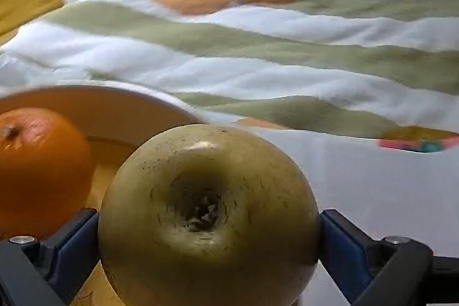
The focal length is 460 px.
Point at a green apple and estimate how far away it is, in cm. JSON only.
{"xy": [208, 230], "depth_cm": 11.1}
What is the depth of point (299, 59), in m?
0.590
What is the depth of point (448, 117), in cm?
51.7
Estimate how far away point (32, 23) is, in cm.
60.7
